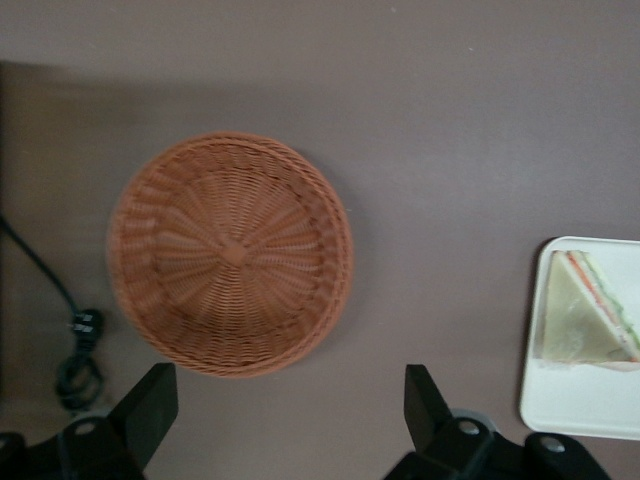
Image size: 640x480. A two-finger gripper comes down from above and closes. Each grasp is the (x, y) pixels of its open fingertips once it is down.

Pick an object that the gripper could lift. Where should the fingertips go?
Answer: [[51, 365], [113, 367]]

